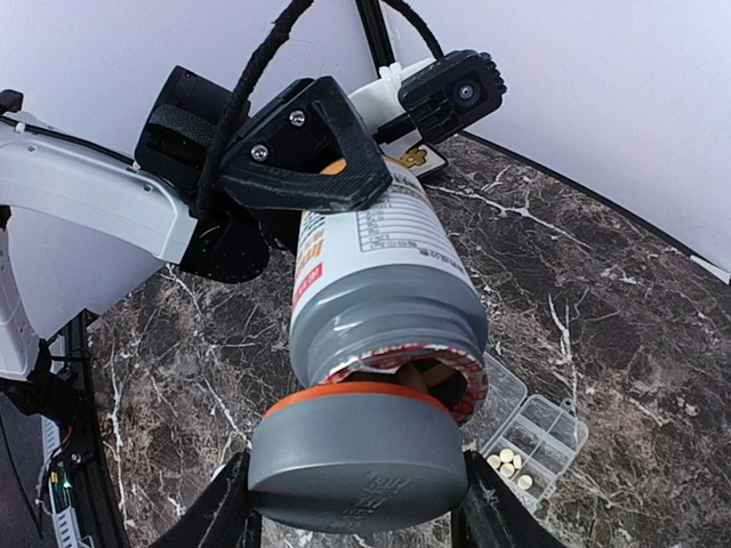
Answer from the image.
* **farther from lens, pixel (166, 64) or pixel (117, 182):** pixel (166, 64)
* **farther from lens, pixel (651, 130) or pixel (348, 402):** pixel (651, 130)
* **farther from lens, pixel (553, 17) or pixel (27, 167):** pixel (553, 17)
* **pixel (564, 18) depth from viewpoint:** 34.3 centimeters
